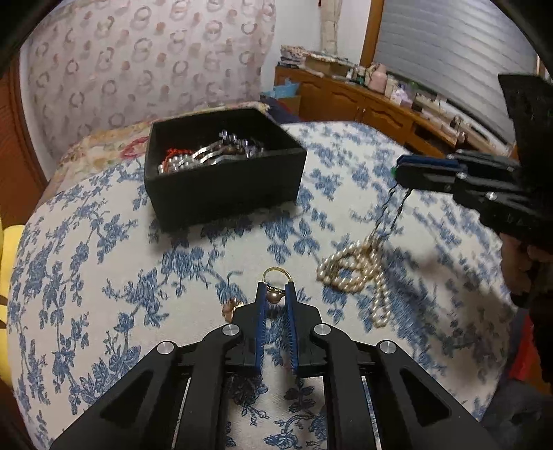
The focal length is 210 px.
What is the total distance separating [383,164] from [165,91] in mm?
1935

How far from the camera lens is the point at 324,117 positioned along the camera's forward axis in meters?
1.51

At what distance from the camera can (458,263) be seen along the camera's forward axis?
0.579ft

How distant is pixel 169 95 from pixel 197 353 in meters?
2.07

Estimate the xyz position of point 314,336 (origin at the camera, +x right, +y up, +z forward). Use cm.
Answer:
(1.5, -3.9, 7.5)

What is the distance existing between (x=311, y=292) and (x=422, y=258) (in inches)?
4.98

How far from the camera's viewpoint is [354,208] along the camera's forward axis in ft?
0.69

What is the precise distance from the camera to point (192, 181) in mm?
139

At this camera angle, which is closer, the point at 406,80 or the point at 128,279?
the point at 128,279

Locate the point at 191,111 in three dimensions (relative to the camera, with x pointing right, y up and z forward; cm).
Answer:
(-79.6, 117.1, 164.3)

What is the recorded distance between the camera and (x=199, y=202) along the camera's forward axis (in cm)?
15.6

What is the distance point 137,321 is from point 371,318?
16.5 centimetres

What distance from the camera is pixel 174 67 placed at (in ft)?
4.03

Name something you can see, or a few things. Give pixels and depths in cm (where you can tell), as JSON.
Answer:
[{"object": "black open box", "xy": [225, 197], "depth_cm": 16.4}, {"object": "pearl strand", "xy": [359, 270]}, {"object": "gold ring", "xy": [275, 274]}, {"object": "cluttered wooden cabinet", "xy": [363, 103], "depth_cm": 117.1}, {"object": "blue-flowered bedspread", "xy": [103, 277], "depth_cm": 12.8}]

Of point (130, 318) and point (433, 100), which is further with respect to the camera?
point (433, 100)

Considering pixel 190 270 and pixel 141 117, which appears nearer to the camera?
pixel 190 270

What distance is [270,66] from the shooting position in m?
1.67

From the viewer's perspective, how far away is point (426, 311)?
0.14m
